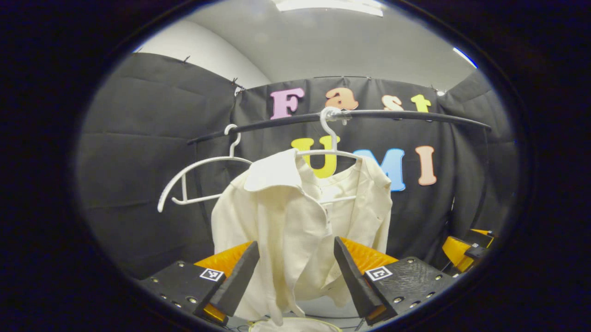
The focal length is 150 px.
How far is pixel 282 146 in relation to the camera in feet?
3.546

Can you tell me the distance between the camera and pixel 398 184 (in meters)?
0.829

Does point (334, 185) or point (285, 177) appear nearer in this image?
point (285, 177)

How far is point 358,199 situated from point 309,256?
0.171 meters

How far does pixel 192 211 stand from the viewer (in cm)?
76.4

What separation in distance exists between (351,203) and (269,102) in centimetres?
121.9

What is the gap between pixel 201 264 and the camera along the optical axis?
7.3 cm

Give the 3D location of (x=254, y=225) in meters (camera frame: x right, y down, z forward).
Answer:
(-0.060, 0.095, 0.197)

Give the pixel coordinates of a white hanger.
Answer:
[335,147]

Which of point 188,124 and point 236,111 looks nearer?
point 188,124

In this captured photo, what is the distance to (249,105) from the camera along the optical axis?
3.994 feet

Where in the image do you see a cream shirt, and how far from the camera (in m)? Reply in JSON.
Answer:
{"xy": [295, 221], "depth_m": 0.184}

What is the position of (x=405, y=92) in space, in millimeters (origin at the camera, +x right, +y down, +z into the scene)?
(998, -778, 866)

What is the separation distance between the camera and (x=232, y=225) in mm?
186

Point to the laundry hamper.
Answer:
[295, 325]

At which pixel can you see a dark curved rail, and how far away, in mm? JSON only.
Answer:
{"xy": [397, 114], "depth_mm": 231}

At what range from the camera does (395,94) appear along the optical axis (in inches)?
35.26

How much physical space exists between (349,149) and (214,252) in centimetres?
132.5

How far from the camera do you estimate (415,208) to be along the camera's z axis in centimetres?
76.7

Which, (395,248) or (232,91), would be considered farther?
(232,91)

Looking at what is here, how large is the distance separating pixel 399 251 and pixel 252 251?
1244 millimetres
